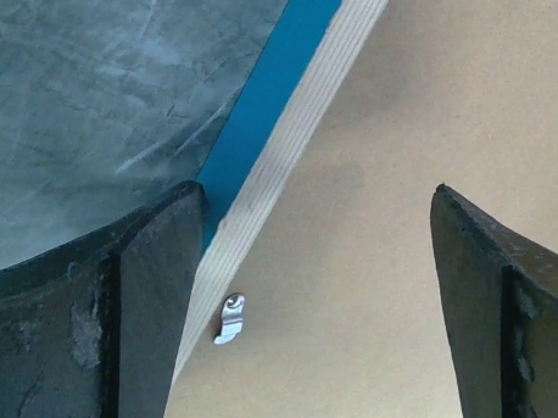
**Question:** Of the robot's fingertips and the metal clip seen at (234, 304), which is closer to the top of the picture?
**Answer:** the robot's fingertips

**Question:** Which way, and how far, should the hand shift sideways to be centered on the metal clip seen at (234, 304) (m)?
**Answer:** 0.030 left

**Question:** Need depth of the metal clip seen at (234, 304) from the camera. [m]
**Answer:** 0.183

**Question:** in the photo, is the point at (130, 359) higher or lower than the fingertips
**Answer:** lower

